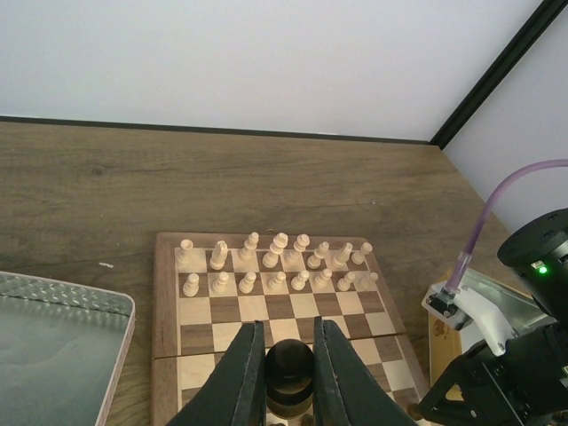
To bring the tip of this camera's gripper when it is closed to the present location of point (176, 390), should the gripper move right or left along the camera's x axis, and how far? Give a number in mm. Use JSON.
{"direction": "left", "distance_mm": 98}

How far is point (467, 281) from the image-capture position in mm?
505

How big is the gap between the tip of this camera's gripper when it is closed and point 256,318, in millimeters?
286

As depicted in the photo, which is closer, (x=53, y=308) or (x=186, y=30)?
(x=53, y=308)

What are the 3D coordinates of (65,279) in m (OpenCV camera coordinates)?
(-0.228, 0.065, 0.353)

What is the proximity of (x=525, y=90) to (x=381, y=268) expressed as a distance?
52.9 cm

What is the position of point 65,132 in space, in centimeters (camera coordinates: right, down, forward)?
(-31.0, -11.6, 47.9)

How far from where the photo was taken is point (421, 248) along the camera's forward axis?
0.573 metres

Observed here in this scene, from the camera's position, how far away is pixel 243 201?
0.507 m

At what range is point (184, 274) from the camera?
0.374 m

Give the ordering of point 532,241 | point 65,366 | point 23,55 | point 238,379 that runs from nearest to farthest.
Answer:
point 238,379, point 532,241, point 65,366, point 23,55

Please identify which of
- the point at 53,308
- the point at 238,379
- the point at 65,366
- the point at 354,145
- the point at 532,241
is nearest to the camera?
the point at 238,379

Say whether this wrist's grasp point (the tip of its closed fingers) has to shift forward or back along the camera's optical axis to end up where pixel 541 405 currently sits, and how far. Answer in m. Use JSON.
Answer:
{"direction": "forward", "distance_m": 0.152}

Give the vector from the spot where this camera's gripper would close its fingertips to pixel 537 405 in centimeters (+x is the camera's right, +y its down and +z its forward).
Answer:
(18.0, 10.2, 15.4)

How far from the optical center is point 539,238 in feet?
0.780

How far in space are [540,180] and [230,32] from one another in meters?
0.655

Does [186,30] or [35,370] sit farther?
[186,30]

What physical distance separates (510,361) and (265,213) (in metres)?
0.338

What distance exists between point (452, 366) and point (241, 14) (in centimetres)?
50.0

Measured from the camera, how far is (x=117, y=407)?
0.299 m

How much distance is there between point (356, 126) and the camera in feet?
2.481

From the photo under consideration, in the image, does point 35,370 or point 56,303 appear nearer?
point 35,370

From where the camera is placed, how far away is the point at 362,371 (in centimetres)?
6.4

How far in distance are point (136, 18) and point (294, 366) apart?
0.504 m

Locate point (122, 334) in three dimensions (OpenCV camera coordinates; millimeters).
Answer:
(-161, 115, 335)

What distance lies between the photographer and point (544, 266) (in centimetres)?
22.9

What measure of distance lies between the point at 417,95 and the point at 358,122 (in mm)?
140
